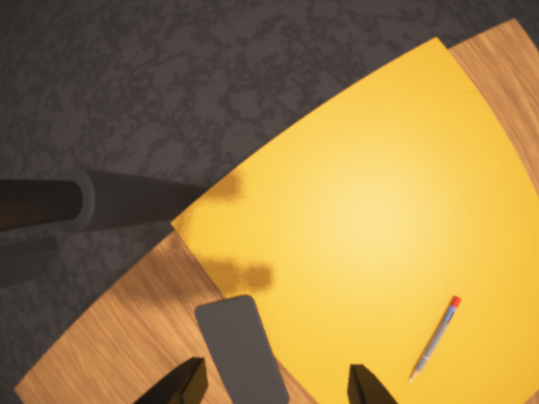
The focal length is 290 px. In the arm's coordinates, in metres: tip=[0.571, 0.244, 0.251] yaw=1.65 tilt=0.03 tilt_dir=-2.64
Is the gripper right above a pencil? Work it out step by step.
Pencil: pixel (437, 336)
Going straight down, the gripper lands at: (294, 274)
Error right in the image ≈ 0.177 m
Error up in the image ≈ -0.075 m
Image right, in the arm's axes = (cos(yaw), sin(yaw)) = (cos(1.65), sin(1.65)) = (-0.079, 0.997)
Image up, in the arm's axes = (-sin(yaw), cos(yaw)) = (-0.997, -0.079)
Move = error right * image right + error up * image up = 0.177 * (-0.079, 0.997) + (-0.075) * (-0.997, -0.079) = (0.061, 0.182) m
Target = tip + move = (0.571, 0.244) + (0.061, 0.182) = (0.632, 0.426) m
Length of the move = sqrt(0.061^2 + 0.182^2) = 0.192 m
Lined up (within 0.02 m)? 0.192 >= 0.02, so no
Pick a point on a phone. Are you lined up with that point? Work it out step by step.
Phone: pixel (242, 353)
Going straight down, the gripper lands at: (294, 274)
Error right in the image ≈ -0.060 m
Error up in the image ≈ -0.098 m
Image right, in the arm's axes = (cos(yaw), sin(yaw)) = (cos(1.65), sin(1.65)) = (-0.079, 0.997)
Image up, in the arm's axes = (-sin(yaw), cos(yaw)) = (-0.997, -0.079)
Move = error right * image right + error up * image up = -0.060 * (-0.079, 0.997) + (-0.098) * (-0.997, -0.079) = (0.102, -0.052) m
Target = tip + move = (0.571, 0.244) + (0.102, -0.052) = (0.673, 0.192) m
Length of the move = sqrt(0.102^2 + (-0.052)^2) = 0.114 m
Lined up (within 0.02 m)? 0.114 >= 0.02, so no
